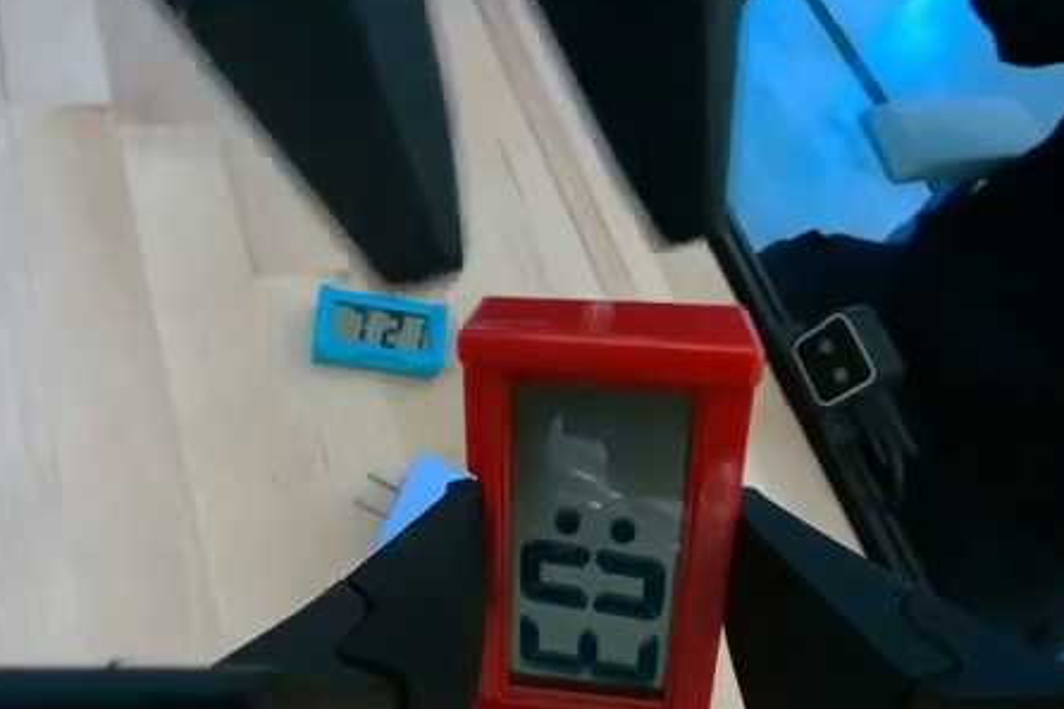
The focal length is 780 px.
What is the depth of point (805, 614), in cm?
7.5
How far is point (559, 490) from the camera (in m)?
0.097
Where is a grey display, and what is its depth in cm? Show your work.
Position in the image: (602, 438)
Endpoints: (511, 531), (680, 545)
Size in the image = √((680 - 511)² + (545 - 531)²) = 170 px
Real size ≈ 2.2 cm
Depth = focal length × real size / size in the image = 780 × 2.2 / 170 = 10.1 cm
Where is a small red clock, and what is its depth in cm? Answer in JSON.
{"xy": [611, 385], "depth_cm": 9.0}
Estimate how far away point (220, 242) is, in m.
0.381
